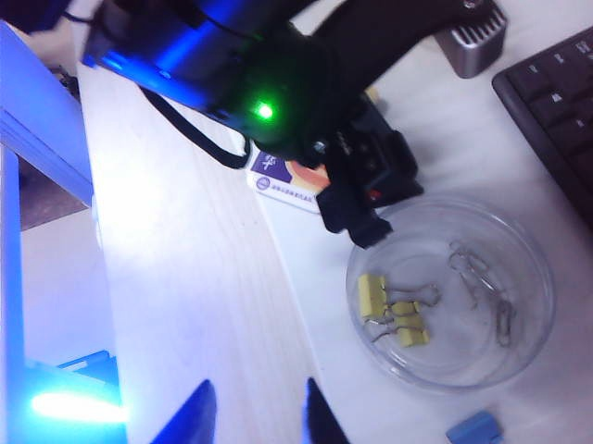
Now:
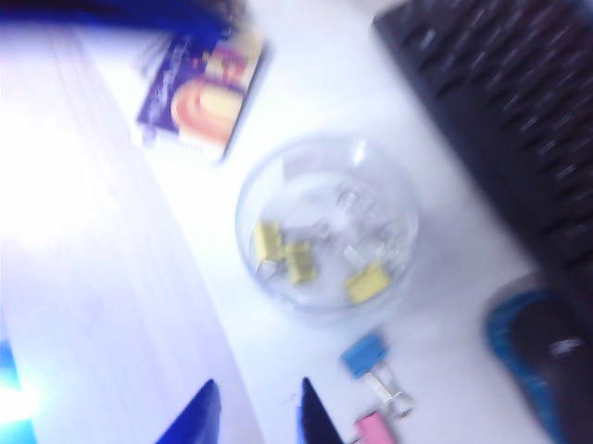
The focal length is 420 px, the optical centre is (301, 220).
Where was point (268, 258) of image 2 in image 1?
[373, 316]
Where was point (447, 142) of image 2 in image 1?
[576, 208]
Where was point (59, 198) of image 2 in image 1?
[174, 235]
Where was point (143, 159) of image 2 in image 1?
[251, 204]
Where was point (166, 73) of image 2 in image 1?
hidden
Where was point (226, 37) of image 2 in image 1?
hidden
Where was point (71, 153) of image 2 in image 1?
[188, 194]
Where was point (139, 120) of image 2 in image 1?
[254, 168]
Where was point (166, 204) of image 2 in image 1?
[269, 249]
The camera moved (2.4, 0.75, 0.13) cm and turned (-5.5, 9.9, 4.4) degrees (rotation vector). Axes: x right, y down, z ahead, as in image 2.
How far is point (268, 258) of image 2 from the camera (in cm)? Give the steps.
In image 1: (373, 316)
Lens distortion: small
Corrected for the turn = (373, 316) rotated by (5.5, -9.9, -4.4) degrees = (305, 270)
Shift in x = 305 - 268 = 37 px
Pixels from centre = 305 - 301 = 4 px
Depth = (focal length * move right - pixels from centre * move ahead) / shift = (420 * 2.4 - 4 * 0.13) / 37 = (1008 - 0.52) / 37 = 1007.48 / 37 = 27.2 cm
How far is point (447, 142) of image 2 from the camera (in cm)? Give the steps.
In image 1: (576, 208)
Lens distortion: small
Corrected for the turn = (576, 208) rotated by (5.5, -9.9, -4.4) degrees = (481, 153)
Shift in x = 481 - 447 = 34 px
Pixels from centre = 481 - 301 = 180 px
Depth = (focal length * move right - pixels from centre * move ahead) / shift = (420 * 2.4 - 180 * 0.13) / 34 = (1008 - 23.4) / 34 = 984.6 / 34 = 29.0 cm
